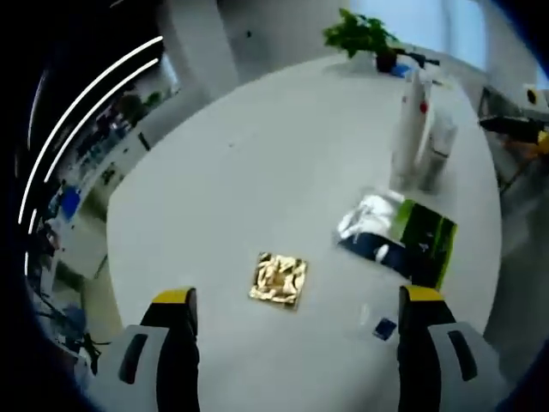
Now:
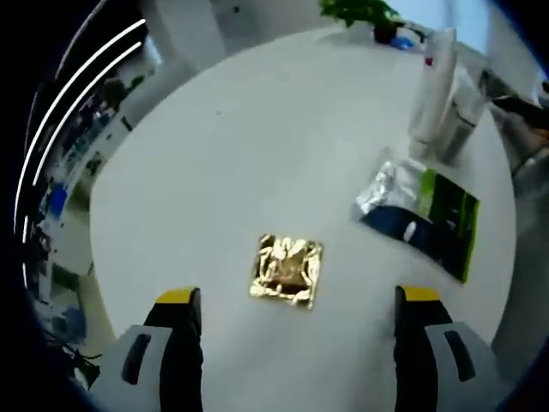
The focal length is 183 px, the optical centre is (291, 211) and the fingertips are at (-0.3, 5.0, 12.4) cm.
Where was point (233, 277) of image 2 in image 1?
[234, 283]
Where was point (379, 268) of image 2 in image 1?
[353, 282]
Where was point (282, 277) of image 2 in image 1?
[275, 286]
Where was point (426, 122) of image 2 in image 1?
[402, 157]
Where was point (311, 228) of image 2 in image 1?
[299, 248]
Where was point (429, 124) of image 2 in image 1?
[404, 159]
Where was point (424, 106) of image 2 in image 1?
[399, 142]
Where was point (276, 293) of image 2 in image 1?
[270, 297]
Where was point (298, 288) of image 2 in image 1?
[286, 294]
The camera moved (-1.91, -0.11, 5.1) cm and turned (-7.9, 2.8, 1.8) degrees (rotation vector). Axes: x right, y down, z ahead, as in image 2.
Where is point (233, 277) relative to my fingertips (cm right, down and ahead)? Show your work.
Same point in image 1: (234, 283)
Lens distortion: too large to triangulate
Depth ≈ 16.9 cm
Right of the camera ≈ -5.9 cm
Down from the camera ≈ 6.7 cm
Offset = (right, down, depth) - fingertips = (-5.9, 6.7, 16.9) - (-0.3, 5.0, 12.4) = (-5.6, 1.7, 4.5) cm
Is that point where the fingertips would close? no
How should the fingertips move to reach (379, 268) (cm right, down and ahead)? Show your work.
Same point in image 1: (353, 282)
Lens distortion: too large to triangulate
Depth ≈ 14.9 cm
Right of the camera ≈ 8.1 cm
Down from the camera ≈ 5.3 cm
Offset = (right, down, depth) - fingertips = (8.1, 5.3, 14.9) - (-0.3, 5.0, 12.4) = (8.4, 0.3, 2.5) cm
Is that point where the fingertips would close? no
